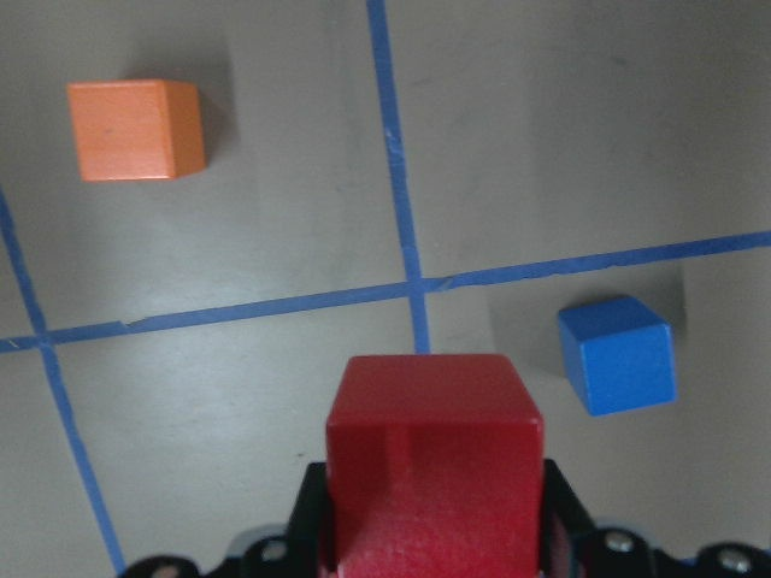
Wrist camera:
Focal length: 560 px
If this photo were rotated 90 degrees counterclockwise, would the red block at (435, 436) be above or below the blue block at (617, 342)?

below

If image x increased to the left instead, would the x of the red block at (435, 436) minus the x of the blue block at (617, 342) be positive or negative?

positive

